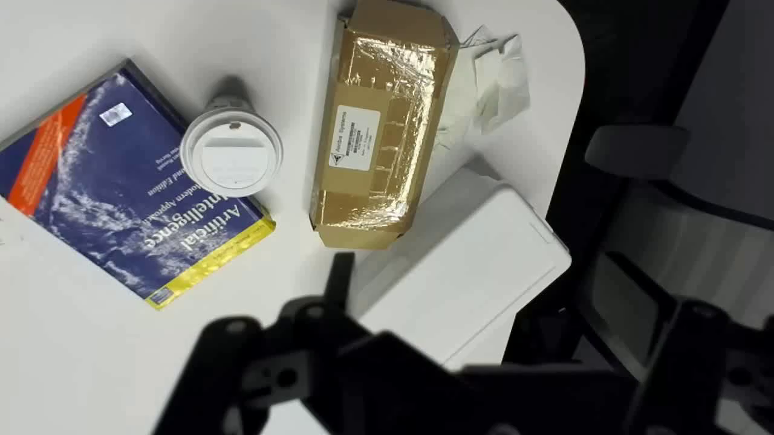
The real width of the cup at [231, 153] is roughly 90 millimetres.
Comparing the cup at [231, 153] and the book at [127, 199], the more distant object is the book.
